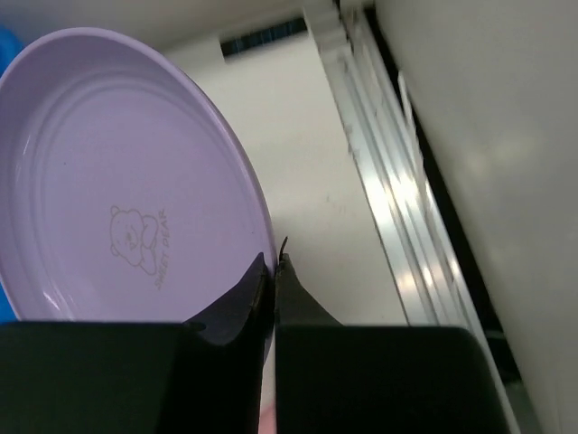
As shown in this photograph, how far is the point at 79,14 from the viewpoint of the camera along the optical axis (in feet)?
1.257

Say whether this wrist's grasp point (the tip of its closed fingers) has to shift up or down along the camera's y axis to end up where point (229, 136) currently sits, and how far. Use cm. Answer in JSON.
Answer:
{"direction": "up", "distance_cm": 4.8}

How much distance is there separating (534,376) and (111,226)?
0.409 metres

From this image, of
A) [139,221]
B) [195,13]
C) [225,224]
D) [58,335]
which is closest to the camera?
[58,335]

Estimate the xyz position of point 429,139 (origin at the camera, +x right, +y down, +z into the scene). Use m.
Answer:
(0.171, -0.101, 0.430)

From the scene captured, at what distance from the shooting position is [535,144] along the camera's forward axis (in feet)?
0.825

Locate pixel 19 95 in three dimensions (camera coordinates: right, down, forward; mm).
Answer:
(-132, -62, 171)

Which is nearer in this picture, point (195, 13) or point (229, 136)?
point (229, 136)

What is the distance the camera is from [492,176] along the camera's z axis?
32.1 cm

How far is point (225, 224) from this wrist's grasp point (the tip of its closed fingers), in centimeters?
2.8

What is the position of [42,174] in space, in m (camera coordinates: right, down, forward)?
(-0.140, -0.027, 0.199)

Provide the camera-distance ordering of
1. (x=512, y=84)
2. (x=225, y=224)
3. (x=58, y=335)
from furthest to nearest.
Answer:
(x=512, y=84) → (x=225, y=224) → (x=58, y=335)

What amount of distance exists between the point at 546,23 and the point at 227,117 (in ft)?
1.035

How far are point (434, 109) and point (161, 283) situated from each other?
34.7cm

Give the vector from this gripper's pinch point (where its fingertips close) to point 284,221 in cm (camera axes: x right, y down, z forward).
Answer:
(0.0, -1.7, 24.7)

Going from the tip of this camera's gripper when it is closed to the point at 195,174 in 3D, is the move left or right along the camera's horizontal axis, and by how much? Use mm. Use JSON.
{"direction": "left", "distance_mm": 36}

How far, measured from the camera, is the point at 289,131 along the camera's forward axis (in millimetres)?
413

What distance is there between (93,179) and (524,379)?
0.445m

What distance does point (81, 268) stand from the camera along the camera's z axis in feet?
0.670

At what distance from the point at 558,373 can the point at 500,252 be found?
11.5 cm

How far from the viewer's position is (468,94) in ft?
1.052

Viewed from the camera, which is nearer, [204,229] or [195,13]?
[204,229]

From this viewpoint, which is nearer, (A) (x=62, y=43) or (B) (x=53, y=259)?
(A) (x=62, y=43)

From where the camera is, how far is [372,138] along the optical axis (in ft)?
1.361

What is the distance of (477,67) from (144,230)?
11.38 inches

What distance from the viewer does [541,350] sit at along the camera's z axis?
1.057ft

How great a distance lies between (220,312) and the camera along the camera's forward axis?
85 mm
